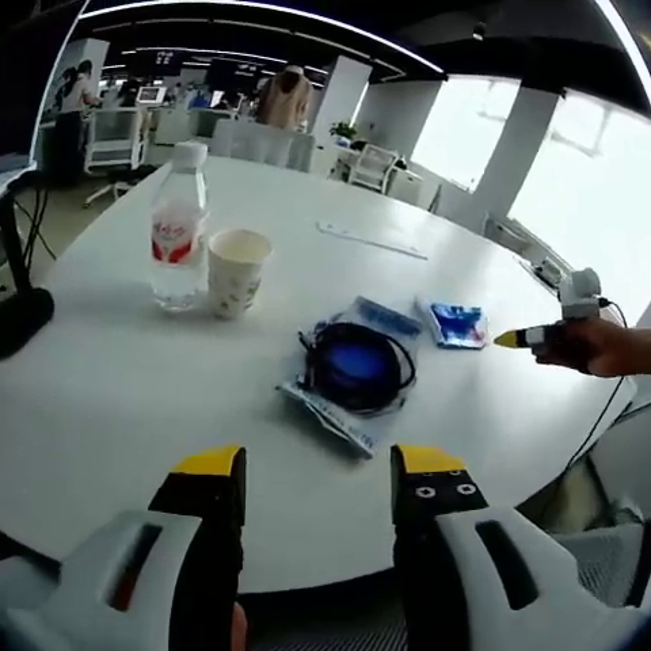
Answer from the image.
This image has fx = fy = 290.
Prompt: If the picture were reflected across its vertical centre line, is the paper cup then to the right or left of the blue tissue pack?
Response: right

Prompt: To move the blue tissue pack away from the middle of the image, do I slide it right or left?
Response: right

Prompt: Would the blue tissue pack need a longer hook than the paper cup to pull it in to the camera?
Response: yes

